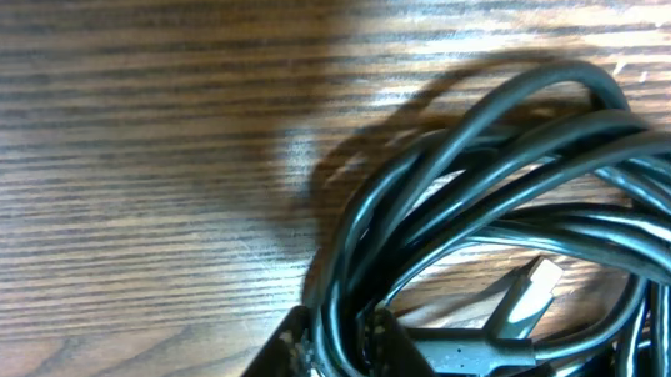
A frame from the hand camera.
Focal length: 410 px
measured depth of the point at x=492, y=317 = 11 centimetres
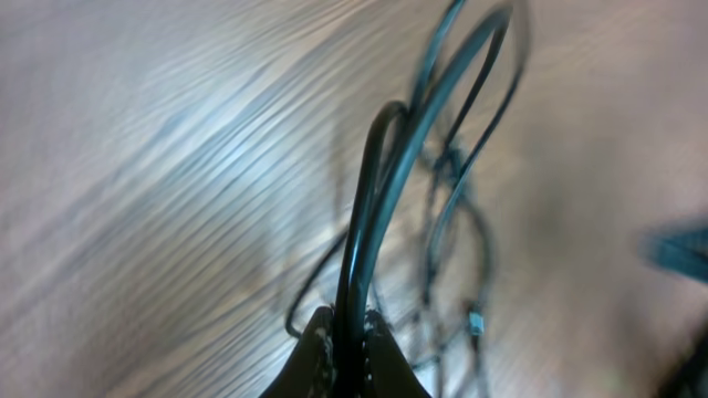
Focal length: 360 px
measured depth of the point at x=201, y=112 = 24 centimetres
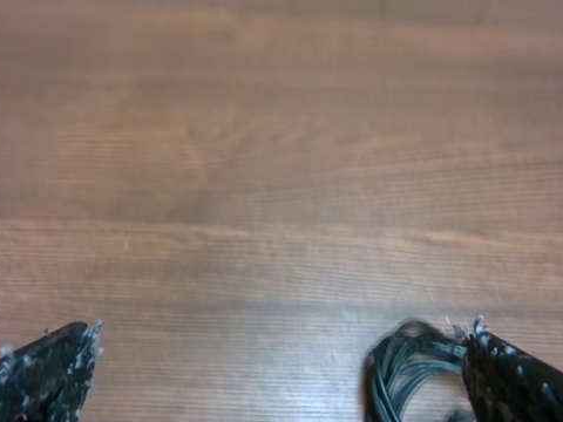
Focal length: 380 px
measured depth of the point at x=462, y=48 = 53 centimetres
